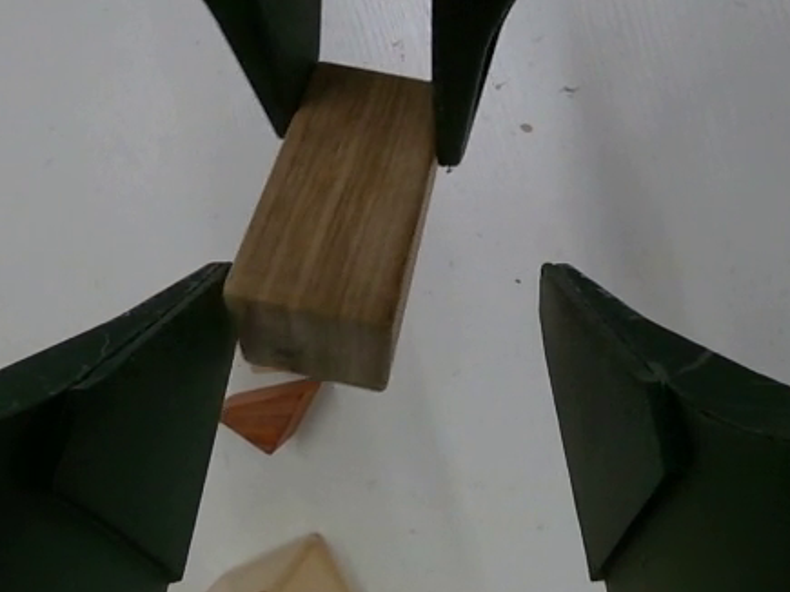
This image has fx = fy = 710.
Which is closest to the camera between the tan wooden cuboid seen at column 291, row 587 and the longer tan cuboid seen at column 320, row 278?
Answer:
longer tan cuboid
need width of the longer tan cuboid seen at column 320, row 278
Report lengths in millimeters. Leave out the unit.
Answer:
31
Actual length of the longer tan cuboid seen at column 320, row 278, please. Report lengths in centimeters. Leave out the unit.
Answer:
6.5
